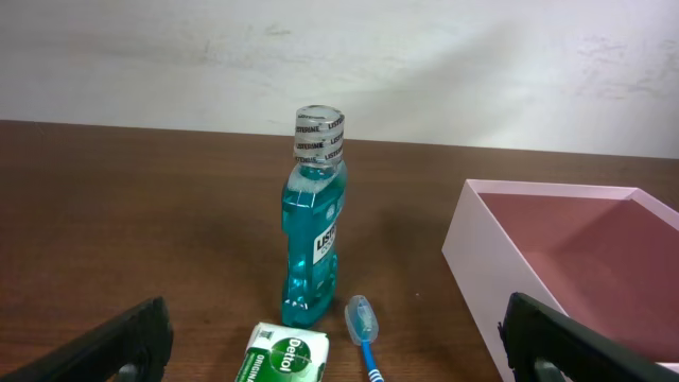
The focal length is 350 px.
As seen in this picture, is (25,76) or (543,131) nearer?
(25,76)

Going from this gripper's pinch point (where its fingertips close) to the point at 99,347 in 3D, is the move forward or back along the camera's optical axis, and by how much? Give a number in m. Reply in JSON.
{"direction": "back", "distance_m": 0.027}

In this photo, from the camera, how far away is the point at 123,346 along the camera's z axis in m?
0.07

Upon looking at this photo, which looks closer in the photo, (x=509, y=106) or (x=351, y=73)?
(x=351, y=73)

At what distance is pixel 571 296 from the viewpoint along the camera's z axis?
0.34 meters

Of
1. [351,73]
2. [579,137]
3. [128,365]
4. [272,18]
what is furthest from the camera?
[579,137]

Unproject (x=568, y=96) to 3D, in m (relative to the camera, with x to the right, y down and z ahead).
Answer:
(0.412, -0.174, 0.619)

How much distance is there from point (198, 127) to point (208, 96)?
0.06 meters

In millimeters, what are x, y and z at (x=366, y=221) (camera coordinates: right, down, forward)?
(31, 36, 422)

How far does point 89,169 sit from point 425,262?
1.490 ft

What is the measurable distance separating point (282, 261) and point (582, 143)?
2.121ft

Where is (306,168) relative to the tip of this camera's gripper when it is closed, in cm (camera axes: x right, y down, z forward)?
(-2.2, -4.9, 13.0)

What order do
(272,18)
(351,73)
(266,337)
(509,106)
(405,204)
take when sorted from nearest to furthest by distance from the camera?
(266,337), (405,204), (272,18), (351,73), (509,106)

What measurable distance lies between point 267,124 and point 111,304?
392 mm

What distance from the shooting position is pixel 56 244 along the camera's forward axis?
33.7cm

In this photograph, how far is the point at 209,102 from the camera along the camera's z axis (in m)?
0.58

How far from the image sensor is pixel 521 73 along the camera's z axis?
0.59 meters

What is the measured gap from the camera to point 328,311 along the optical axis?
0.987ft

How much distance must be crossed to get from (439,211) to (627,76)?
0.47m

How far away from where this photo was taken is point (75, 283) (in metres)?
0.30

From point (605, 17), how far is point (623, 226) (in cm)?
39.4

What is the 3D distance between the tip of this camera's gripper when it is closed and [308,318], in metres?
0.19

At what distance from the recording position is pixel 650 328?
0.32m

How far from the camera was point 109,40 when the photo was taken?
0.52 metres

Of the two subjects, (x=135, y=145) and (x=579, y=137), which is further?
(x=579, y=137)

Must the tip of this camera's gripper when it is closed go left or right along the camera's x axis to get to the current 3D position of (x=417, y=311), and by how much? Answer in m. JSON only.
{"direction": "right", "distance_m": 0.070}

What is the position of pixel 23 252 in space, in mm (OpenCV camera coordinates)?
(-302, 57, 325)
